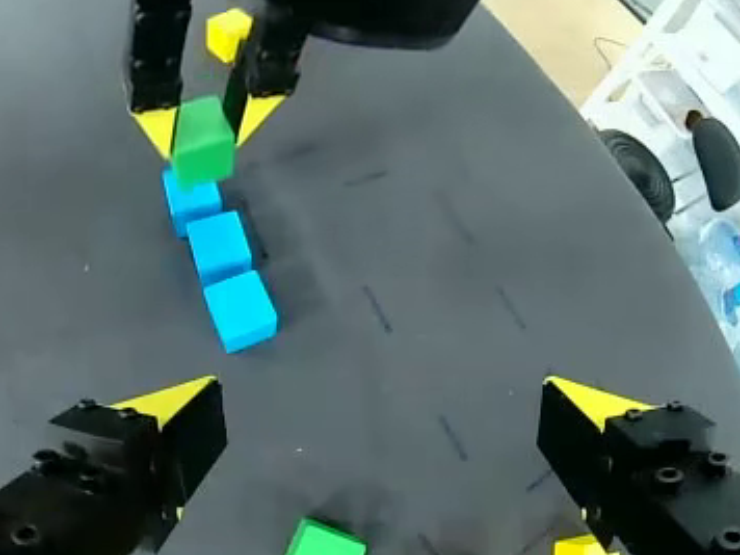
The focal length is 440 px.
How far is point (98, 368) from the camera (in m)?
0.193
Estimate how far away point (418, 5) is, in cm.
7.0
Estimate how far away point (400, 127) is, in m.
0.338
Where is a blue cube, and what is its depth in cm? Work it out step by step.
Pixel: (240, 302)
Opposite edges: (230, 279), (254, 344)
Apparent size = √((254 - 230)² + (344 - 279)²) = 69 px
Real size ≈ 3.5 cm
Distance from the camera = focal length × real size / apparent size = 440 × 3.5 / 69 = 22.3 cm
